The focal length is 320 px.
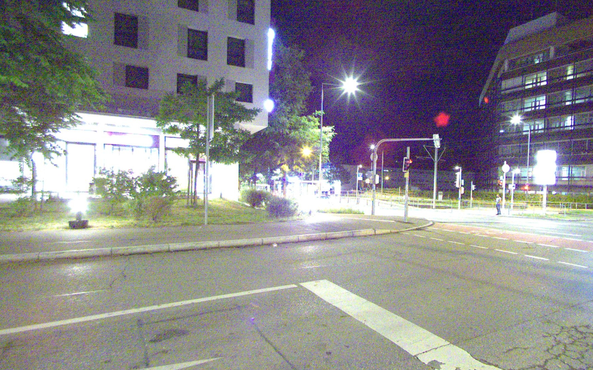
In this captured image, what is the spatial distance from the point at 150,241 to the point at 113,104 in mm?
14976

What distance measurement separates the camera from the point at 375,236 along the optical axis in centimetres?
957

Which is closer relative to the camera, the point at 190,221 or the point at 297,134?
the point at 190,221

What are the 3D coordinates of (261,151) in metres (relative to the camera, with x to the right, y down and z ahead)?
(-3.39, -3.12, 31.35)

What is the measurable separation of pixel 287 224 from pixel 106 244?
514 cm

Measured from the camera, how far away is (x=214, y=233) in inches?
322

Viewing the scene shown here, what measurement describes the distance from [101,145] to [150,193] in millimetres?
10298

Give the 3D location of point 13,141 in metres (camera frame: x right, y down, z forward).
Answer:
(-7.42, -1.09, 8.53)

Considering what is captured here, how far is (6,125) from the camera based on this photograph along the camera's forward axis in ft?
28.0

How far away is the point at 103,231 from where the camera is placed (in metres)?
7.64

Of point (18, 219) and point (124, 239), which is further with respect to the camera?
point (18, 219)

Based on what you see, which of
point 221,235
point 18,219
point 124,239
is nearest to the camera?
point 124,239

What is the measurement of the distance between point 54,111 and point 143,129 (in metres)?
9.52

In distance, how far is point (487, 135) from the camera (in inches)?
2589

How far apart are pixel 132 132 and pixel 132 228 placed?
42.6ft

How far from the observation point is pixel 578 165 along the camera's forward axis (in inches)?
2122

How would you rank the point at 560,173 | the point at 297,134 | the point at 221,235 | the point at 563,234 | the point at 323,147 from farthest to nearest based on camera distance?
the point at 560,173 > the point at 323,147 > the point at 297,134 > the point at 563,234 > the point at 221,235

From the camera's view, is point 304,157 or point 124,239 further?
point 304,157

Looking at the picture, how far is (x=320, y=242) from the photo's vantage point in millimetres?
8204

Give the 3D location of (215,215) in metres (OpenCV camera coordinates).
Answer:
(-2.78, 1.02, 11.03)

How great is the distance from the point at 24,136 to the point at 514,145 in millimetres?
66134

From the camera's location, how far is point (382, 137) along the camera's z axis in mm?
22424

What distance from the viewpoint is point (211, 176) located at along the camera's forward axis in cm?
2098
